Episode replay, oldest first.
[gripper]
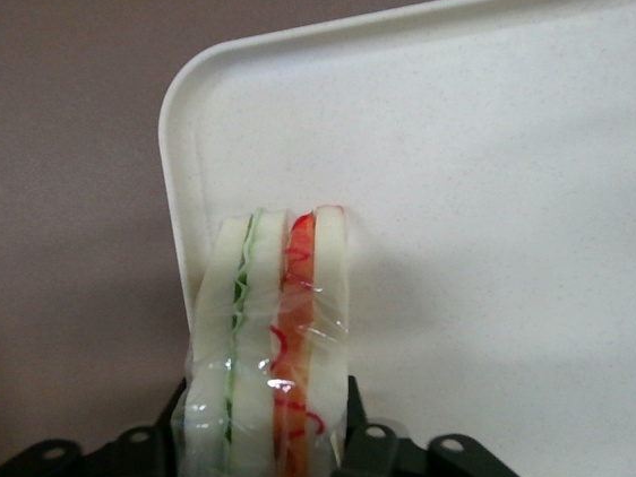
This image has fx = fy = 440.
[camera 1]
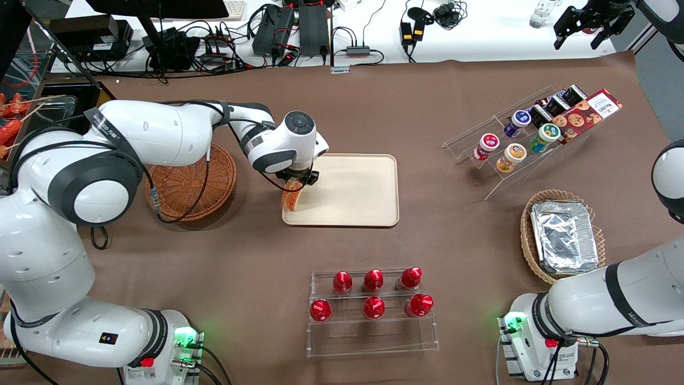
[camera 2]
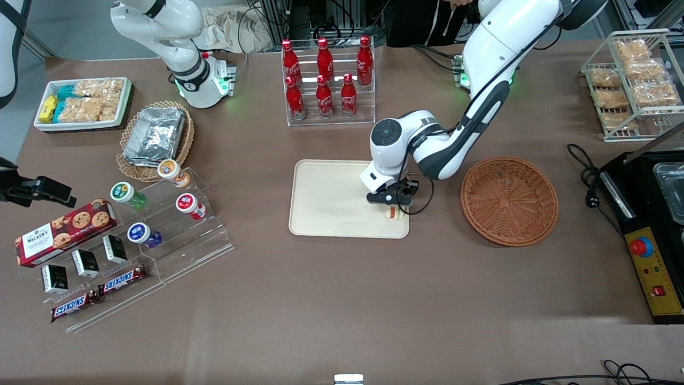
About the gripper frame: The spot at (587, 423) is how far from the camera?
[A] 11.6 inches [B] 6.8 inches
B
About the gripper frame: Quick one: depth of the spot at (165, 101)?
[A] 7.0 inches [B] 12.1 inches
A
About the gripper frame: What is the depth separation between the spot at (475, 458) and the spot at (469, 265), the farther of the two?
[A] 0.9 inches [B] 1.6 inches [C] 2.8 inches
C
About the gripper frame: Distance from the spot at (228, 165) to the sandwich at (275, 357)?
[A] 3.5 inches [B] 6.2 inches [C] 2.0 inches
A
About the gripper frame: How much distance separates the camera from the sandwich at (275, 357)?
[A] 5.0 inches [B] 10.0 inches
A
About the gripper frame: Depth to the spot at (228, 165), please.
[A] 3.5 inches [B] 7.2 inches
B
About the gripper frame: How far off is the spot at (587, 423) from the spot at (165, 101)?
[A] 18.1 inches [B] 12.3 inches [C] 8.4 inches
C
